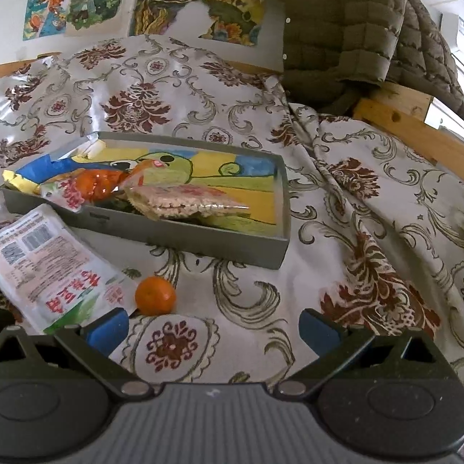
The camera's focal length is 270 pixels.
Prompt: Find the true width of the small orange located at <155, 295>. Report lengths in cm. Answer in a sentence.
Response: Edge to edge, the small orange located at <155, 295> spans 3.5 cm.

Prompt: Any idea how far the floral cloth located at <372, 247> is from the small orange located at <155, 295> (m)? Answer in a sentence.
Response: The distance of the floral cloth located at <372, 247> from the small orange located at <155, 295> is about 0.223 m.

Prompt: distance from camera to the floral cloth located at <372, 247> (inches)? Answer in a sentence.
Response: The range from the camera to the floral cloth located at <372, 247> is 9.9 in.

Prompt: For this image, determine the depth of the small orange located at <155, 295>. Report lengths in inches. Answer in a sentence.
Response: The depth of the small orange located at <155, 295> is 8.1 in.

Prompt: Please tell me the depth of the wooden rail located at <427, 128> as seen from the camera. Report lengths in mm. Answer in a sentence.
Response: In camera coordinates, the wooden rail located at <427, 128> has a depth of 352 mm.

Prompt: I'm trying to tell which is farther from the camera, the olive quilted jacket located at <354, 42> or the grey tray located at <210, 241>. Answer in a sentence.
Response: Between the olive quilted jacket located at <354, 42> and the grey tray located at <210, 241>, the one lying at greater depth is the olive quilted jacket.

